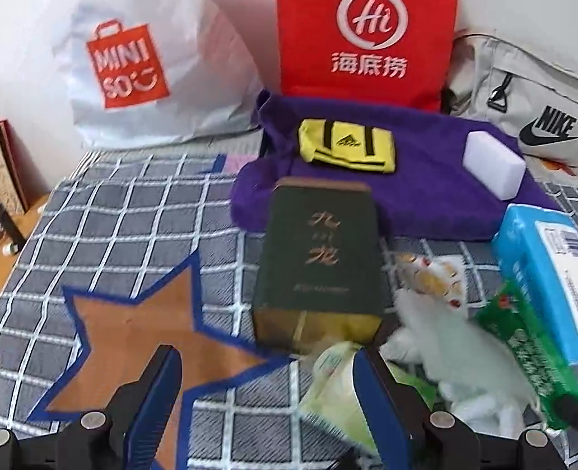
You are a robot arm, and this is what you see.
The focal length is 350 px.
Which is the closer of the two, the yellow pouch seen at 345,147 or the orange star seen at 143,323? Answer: orange star
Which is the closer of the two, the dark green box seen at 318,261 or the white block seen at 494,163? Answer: dark green box
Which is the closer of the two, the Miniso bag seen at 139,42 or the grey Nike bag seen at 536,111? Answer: Miniso bag
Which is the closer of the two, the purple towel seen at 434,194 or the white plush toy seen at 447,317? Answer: white plush toy
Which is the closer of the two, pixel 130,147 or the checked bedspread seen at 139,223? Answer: checked bedspread seen at 139,223
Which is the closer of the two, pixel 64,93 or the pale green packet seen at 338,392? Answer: pale green packet seen at 338,392
